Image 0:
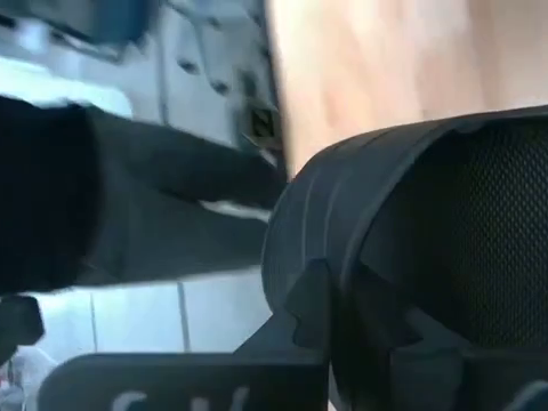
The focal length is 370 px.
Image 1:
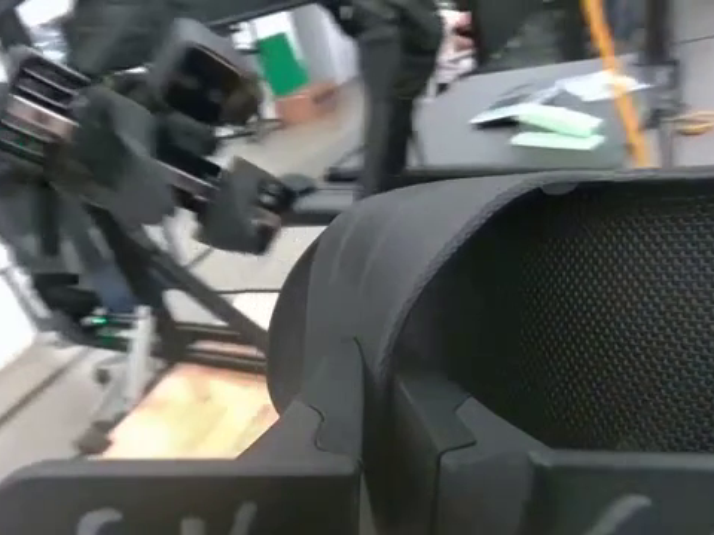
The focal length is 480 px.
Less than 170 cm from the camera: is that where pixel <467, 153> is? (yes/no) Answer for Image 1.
Yes.

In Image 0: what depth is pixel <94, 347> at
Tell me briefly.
361 cm from the camera.

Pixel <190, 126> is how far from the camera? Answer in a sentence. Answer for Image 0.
The camera is 221 cm from pixel <190, 126>.

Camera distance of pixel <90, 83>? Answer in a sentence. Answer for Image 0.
It's about 279 cm away.

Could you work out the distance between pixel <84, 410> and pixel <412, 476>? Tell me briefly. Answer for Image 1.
About 244 cm, straight-line.

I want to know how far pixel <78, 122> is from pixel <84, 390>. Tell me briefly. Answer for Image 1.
About 240 cm apart.

